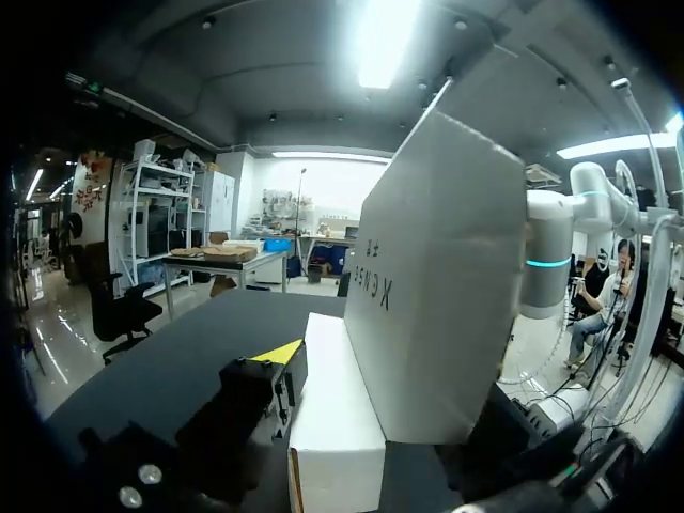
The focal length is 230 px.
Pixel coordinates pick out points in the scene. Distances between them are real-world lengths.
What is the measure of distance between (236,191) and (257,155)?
1069 mm

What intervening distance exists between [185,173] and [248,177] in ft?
6.343

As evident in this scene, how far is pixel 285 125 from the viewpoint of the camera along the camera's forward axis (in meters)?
3.805

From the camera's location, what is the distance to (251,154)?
159.36 inches

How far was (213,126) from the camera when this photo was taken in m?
2.723

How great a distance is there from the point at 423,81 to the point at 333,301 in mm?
3388

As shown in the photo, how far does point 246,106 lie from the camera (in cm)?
306.4

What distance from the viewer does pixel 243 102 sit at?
9.507 ft

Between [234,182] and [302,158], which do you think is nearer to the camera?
[234,182]

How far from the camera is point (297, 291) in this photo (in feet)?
10.643

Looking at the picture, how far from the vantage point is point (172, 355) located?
0.301 m

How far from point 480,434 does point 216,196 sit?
409.0 centimetres

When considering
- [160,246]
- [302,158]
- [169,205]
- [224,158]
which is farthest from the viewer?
[302,158]

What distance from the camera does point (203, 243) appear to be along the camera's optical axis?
312.4 centimetres

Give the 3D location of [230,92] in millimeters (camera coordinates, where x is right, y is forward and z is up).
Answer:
(-2024, 2496, 2866)

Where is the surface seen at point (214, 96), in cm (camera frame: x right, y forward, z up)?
(-224.6, 236.4, 274.0)

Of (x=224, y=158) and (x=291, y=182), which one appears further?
(x=291, y=182)

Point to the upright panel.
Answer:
[439,299]
